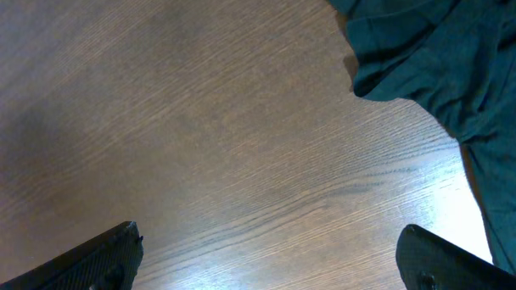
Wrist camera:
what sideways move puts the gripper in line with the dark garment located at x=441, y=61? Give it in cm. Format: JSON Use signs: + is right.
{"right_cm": 15.2}
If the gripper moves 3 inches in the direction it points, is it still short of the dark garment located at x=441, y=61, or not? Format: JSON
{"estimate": true}
